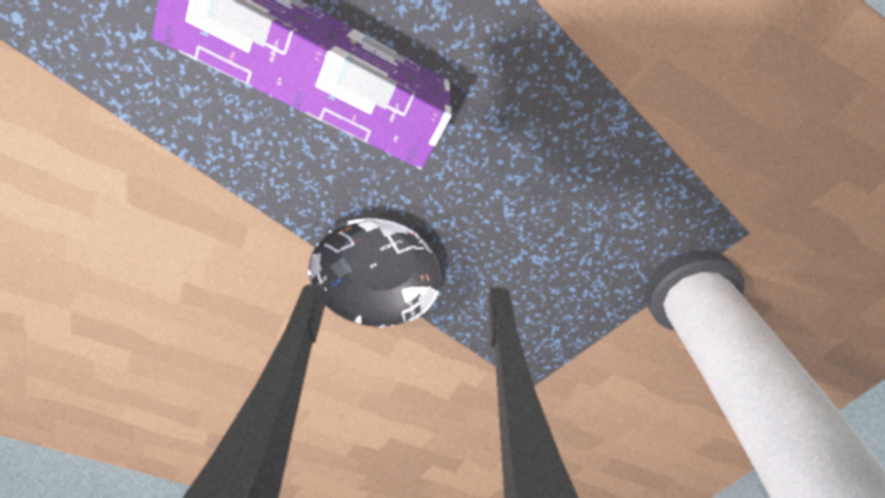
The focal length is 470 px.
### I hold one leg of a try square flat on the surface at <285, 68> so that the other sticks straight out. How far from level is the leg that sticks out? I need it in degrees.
90

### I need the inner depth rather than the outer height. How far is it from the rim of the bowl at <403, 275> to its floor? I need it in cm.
2.7

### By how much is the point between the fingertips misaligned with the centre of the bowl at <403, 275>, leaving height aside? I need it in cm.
18.0

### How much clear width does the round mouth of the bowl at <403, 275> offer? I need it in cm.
11.8

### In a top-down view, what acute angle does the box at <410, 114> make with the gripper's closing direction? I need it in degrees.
27

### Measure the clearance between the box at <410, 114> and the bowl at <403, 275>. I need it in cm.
8.0

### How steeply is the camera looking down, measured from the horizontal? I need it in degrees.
58

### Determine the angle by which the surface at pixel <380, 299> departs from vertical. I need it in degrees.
49

